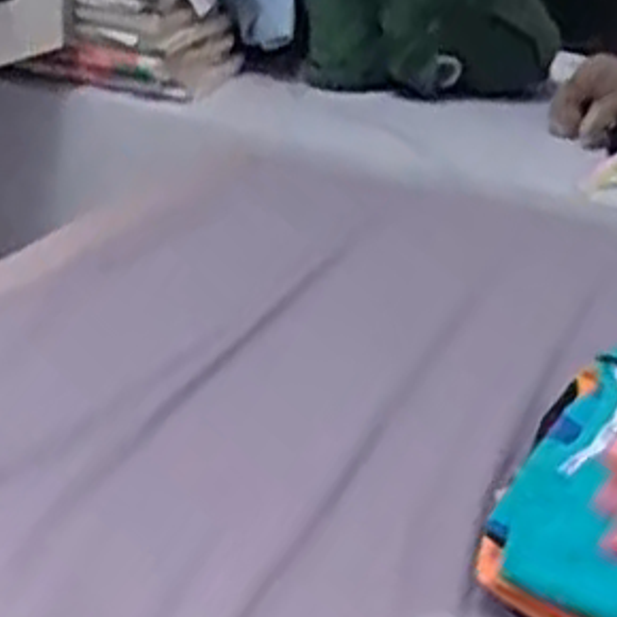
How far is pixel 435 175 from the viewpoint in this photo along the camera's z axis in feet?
4.986

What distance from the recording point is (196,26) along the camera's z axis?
5.386 feet

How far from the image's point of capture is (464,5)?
1632 millimetres

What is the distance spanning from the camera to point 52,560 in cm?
85.5

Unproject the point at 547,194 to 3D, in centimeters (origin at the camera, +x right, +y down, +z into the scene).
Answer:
(27.4, -13.0, 145.7)

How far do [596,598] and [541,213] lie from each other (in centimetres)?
78.9

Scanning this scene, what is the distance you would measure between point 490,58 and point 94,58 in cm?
51.0

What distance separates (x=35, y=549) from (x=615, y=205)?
0.818 metres

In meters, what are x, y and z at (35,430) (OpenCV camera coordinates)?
(-0.208, 0.093, 0.967)

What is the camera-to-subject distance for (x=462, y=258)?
62.60 inches

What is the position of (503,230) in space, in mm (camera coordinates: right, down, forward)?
(232, -92, 1521)

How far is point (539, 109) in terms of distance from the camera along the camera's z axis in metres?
1.655

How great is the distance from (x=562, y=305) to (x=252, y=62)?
1.903ft

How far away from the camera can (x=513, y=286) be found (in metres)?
1.580

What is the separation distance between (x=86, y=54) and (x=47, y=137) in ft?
0.428

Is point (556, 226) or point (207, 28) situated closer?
point (556, 226)

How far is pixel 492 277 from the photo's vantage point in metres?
1.584

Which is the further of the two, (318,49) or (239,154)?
(318,49)

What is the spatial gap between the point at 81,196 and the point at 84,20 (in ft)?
0.792

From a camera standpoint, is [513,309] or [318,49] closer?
[513,309]

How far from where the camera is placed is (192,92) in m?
1.636
